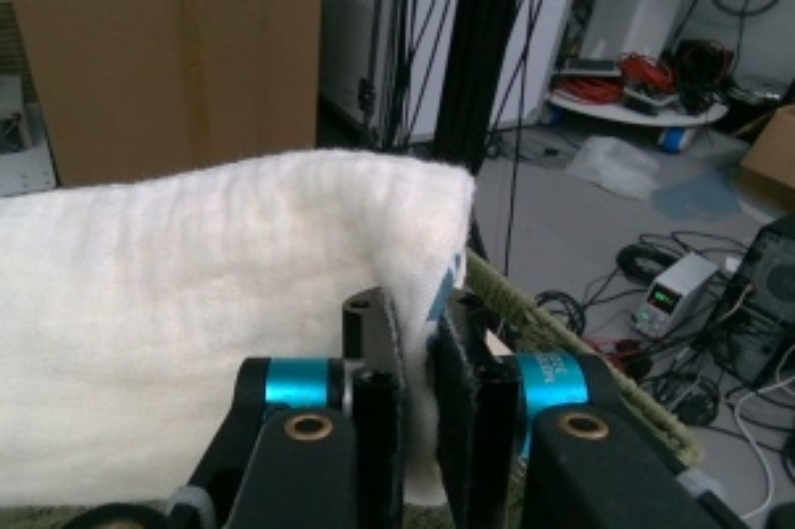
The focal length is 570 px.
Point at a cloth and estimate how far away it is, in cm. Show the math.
Location: (27, 330)
Edge pixels: (108, 188), (156, 497)
Size in the image = √((156 - 108)² + (497 - 188)²) = 313 px
Real size ≈ 9.0 cm
Depth = focal length · real size / size in the image = 570 · 9.0 / 313 = 16.4 cm
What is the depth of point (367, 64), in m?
2.010
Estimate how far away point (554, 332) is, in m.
0.258
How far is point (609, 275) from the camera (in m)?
1.706
